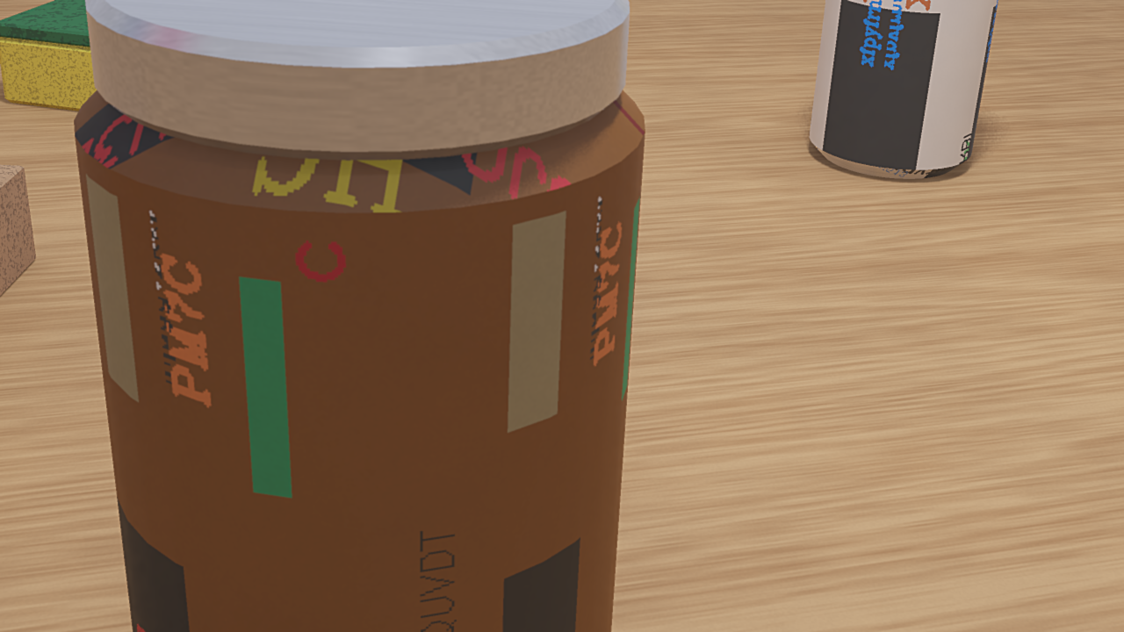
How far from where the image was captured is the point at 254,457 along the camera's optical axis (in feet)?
0.64

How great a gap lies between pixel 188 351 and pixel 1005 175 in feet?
1.46

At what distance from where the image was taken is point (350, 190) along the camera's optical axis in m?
0.18

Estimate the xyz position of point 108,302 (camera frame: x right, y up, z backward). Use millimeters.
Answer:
(-66, 2, -202)

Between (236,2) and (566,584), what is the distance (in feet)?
0.34

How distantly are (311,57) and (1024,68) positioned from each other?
61.5 centimetres

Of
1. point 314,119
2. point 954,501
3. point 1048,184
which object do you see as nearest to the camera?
point 314,119

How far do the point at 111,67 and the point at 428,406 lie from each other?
63mm

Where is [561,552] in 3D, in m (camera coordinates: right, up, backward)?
(0.000, -0.037, -0.218)

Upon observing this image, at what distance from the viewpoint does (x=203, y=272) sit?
0.18m

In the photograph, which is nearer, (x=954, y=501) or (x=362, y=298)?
(x=362, y=298)

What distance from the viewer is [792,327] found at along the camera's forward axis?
1.407 ft

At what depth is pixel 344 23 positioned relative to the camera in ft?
0.60

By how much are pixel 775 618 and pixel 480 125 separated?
0.519ft

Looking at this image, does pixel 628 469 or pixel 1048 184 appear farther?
pixel 1048 184

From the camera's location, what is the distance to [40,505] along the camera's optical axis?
326mm

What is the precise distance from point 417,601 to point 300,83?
7.9cm

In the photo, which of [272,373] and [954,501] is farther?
[954,501]

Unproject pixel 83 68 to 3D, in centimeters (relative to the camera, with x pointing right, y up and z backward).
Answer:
(-20.0, 10.4, -58.2)

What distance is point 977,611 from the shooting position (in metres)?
0.30

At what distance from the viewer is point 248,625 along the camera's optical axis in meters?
0.21

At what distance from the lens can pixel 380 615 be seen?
20.5 centimetres

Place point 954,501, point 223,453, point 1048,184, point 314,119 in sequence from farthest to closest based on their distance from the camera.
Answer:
point 1048,184 → point 954,501 → point 223,453 → point 314,119
